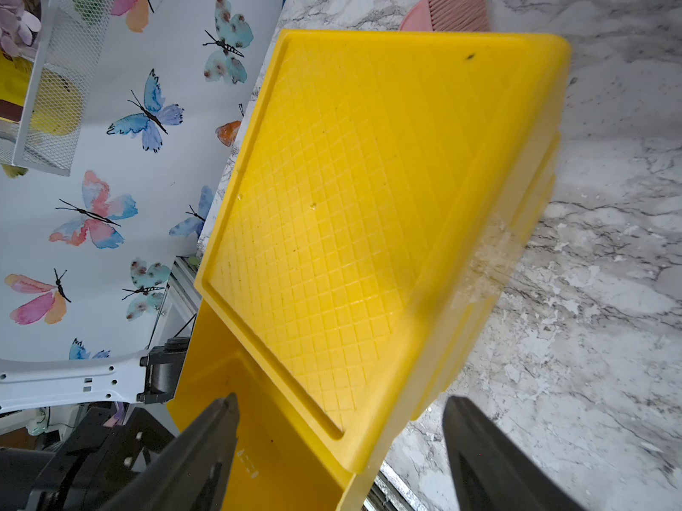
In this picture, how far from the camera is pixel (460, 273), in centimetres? Roughly 13.2 centimetres from the viewpoint.
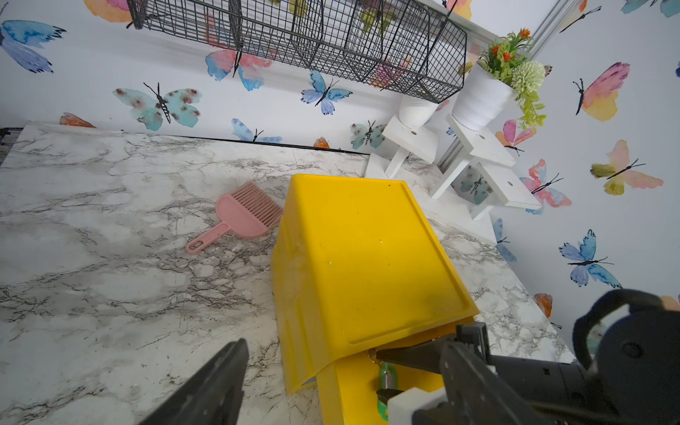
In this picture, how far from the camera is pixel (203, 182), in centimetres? Roughly 50.2 centimetres from the viewpoint.
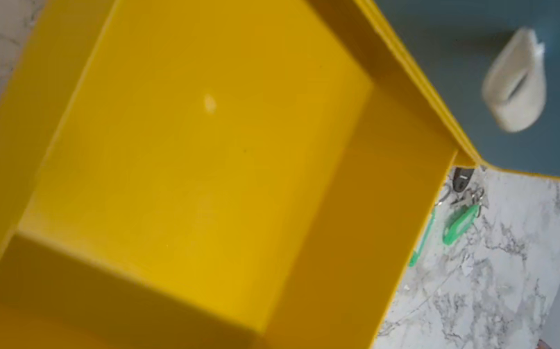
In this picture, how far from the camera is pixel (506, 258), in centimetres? Roughly 54.3 centimetres from the viewpoint.
